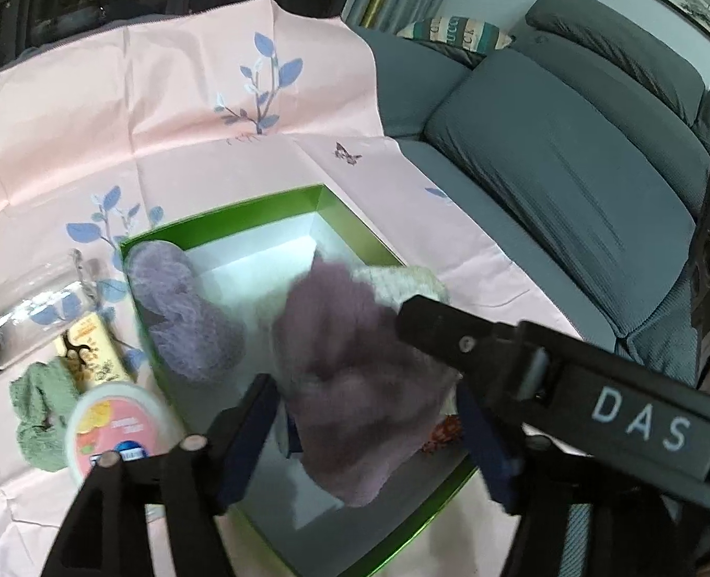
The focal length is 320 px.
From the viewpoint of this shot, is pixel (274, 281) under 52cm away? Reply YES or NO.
YES
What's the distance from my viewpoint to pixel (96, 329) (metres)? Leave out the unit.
0.19
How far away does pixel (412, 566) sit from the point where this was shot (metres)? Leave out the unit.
0.17
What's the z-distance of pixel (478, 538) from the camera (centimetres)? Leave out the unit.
19
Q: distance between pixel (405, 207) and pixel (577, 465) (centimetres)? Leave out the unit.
44
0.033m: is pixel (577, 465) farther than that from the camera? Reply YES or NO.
YES
